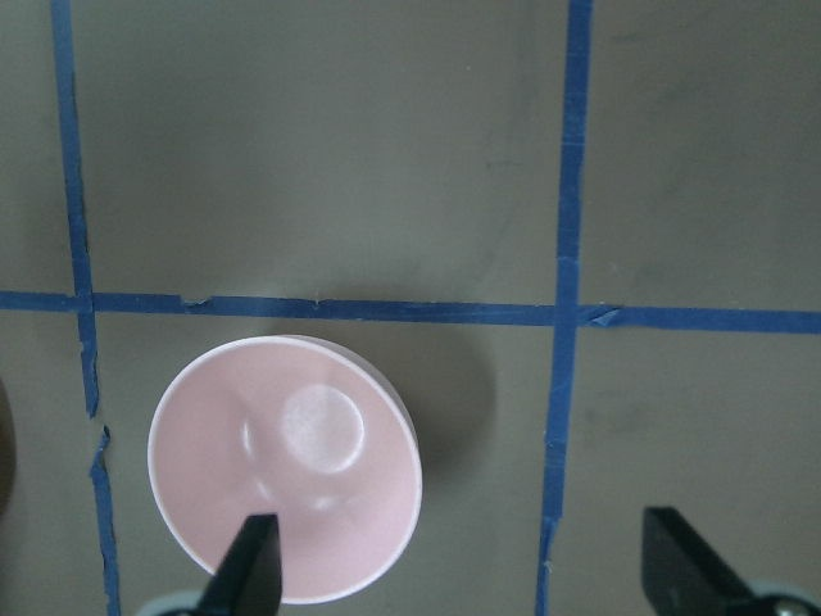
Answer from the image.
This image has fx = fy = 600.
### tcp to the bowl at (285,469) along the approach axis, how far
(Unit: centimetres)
13.3

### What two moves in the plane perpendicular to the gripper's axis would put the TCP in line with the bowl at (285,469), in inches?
3.0 to the left; 1.4 down

